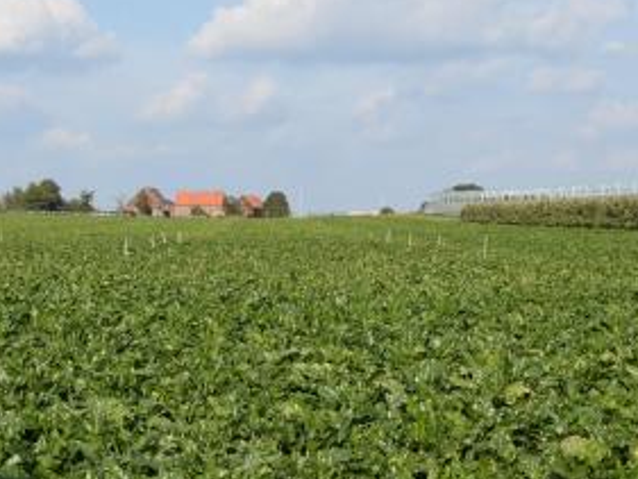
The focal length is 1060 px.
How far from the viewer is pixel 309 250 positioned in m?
41.8

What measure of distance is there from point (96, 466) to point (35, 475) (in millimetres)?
492

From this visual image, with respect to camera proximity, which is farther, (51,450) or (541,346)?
(541,346)

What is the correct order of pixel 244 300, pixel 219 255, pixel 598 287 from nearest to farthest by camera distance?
pixel 244 300
pixel 598 287
pixel 219 255

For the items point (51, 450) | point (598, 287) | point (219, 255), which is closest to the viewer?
point (51, 450)

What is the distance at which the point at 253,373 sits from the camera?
11.7 m

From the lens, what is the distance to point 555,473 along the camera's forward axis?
823 cm

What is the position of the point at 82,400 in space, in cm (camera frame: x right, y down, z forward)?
(-237, 162, 1050)

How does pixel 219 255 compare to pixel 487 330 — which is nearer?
pixel 487 330

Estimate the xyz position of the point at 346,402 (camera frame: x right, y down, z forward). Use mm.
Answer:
(252, 1575, 10311)

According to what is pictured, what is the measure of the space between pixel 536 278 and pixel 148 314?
11.8 m

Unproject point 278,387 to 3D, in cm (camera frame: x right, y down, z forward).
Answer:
(-44, 155, 1113)

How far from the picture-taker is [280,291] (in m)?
21.0

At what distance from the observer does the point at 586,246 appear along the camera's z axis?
45.0 metres

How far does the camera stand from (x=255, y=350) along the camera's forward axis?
1315 cm

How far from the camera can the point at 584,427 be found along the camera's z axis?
9322 millimetres

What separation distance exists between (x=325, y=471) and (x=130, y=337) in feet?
22.3

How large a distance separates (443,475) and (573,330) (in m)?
7.57

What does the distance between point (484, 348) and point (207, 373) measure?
3600mm

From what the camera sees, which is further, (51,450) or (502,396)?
(502,396)

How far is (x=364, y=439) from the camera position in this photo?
351 inches

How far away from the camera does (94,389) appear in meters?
10.9

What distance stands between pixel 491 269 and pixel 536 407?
19238mm
